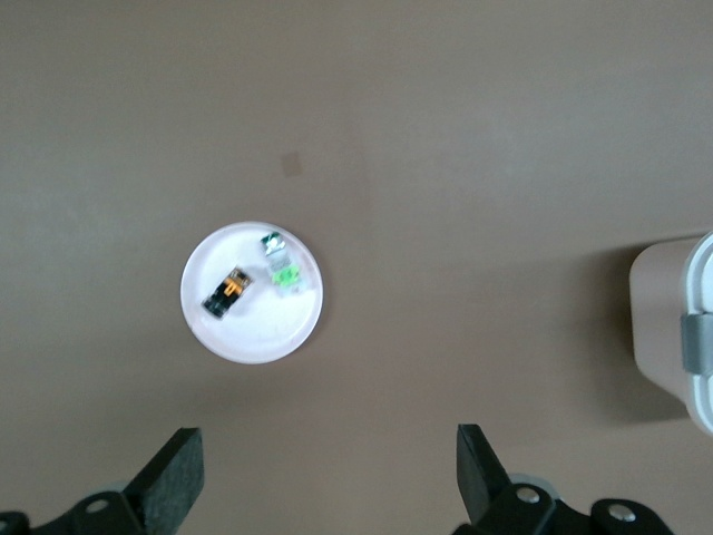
The pale round plate: how wide in inches?
Answer: 7.4 in
How far away does the pale round plate sit from the point where this was shot in inches?
Answer: 23.2 in
